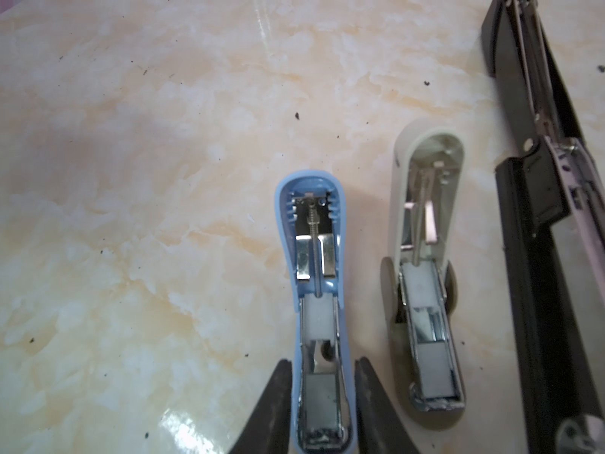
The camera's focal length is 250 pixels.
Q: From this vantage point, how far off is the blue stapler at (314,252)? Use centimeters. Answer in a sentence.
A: The blue stapler at (314,252) is at a depth of 10.8 centimeters.
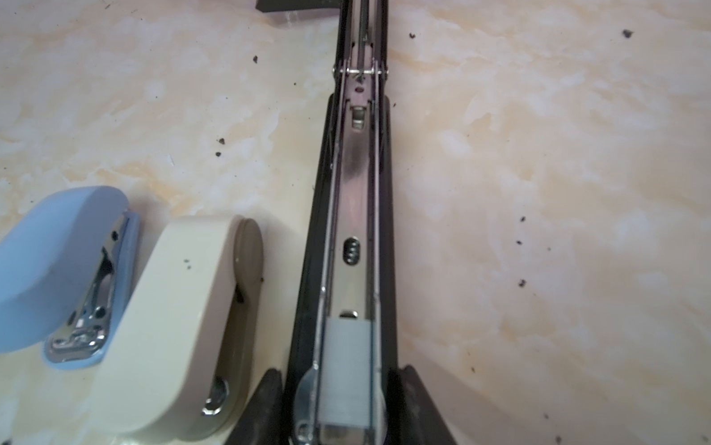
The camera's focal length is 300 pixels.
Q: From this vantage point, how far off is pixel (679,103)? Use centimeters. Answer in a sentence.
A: Pixel (679,103) is at a depth of 15.8 centimeters.
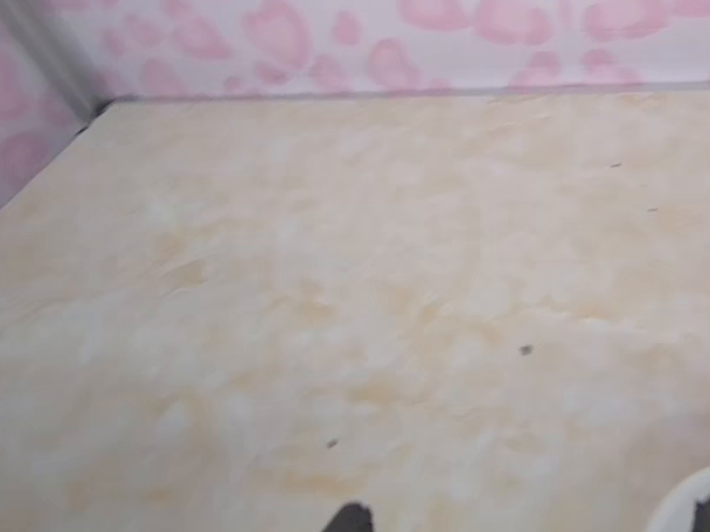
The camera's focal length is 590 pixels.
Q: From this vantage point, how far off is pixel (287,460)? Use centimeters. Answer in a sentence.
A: Pixel (287,460) is at a depth of 37.2 centimeters.
